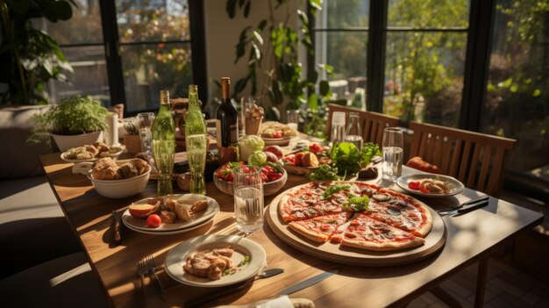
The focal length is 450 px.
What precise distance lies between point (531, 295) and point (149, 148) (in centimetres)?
217

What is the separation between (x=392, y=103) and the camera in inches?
152

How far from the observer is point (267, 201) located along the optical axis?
1.61 m

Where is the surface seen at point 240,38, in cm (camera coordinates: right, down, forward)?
(-33, -112, 432)

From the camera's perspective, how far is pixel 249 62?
173 inches

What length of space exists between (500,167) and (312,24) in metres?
3.19

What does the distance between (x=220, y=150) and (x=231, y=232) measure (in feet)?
2.07

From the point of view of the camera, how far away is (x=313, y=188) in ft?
5.44

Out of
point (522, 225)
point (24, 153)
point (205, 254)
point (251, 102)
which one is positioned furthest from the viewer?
point (24, 153)

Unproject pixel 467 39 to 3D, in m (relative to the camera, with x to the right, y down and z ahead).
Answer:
(1.34, -0.79, 3.11)

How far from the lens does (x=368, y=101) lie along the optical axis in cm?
405

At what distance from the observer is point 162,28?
4.62m

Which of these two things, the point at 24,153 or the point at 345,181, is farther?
the point at 24,153

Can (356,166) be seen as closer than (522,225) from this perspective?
No

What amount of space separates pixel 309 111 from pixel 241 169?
124 inches

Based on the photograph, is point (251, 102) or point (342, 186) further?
point (251, 102)

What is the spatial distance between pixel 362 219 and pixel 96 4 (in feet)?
12.5

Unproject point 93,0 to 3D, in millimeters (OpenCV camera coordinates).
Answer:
(-1708, -1447, 4211)

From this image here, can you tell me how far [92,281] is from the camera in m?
1.56

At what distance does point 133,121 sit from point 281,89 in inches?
88.8

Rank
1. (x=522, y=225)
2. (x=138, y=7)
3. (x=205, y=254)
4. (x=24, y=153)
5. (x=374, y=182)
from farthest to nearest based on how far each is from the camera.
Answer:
(x=138, y=7), (x=24, y=153), (x=374, y=182), (x=522, y=225), (x=205, y=254)

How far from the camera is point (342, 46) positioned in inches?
172

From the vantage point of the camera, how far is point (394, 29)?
3.71m
